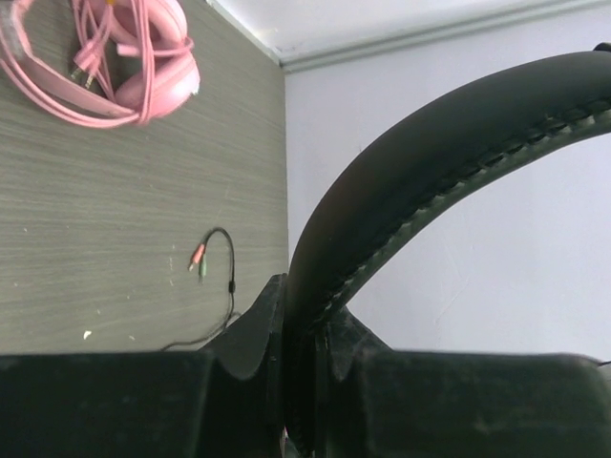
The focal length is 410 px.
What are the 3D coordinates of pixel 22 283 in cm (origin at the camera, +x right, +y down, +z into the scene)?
(-27.2, 5.3, 39.2)

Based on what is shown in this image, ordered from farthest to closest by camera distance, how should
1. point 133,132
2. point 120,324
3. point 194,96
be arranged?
point 194,96 > point 133,132 > point 120,324

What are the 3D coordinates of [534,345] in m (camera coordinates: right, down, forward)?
(0.423, 0.217, 0.757)

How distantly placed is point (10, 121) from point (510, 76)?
453 mm

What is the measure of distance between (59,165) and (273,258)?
49.0cm

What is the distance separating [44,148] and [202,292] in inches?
12.09

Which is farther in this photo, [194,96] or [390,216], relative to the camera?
[194,96]

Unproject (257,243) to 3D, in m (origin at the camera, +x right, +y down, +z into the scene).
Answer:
(-0.094, 0.029, 0.808)

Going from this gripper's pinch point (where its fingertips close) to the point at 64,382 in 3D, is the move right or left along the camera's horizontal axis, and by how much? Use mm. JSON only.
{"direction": "left", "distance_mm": 17}

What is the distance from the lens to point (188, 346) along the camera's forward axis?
0.60 metres

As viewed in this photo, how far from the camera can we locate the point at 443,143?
0.08 metres

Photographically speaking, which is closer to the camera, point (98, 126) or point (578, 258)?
point (98, 126)

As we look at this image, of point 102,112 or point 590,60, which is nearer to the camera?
point 590,60

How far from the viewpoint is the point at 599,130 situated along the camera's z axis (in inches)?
2.81

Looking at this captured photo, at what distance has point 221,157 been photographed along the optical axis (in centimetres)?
71.0

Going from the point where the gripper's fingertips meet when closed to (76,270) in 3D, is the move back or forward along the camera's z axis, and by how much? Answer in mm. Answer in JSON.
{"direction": "forward", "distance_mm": 297}

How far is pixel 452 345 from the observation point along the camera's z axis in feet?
2.66

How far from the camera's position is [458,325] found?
80.8cm

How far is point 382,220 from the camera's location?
80 mm

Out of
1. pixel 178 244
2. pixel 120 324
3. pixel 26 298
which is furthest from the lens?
pixel 178 244

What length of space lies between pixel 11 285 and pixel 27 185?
9.8 cm

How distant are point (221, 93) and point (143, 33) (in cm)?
29.2

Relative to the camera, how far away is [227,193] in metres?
0.72

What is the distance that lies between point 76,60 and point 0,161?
14.0 cm

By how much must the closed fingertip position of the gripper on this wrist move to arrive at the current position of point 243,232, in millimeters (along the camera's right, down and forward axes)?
(-112, -12, 617)

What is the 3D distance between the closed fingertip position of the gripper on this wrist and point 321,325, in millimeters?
60

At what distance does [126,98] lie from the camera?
462 mm
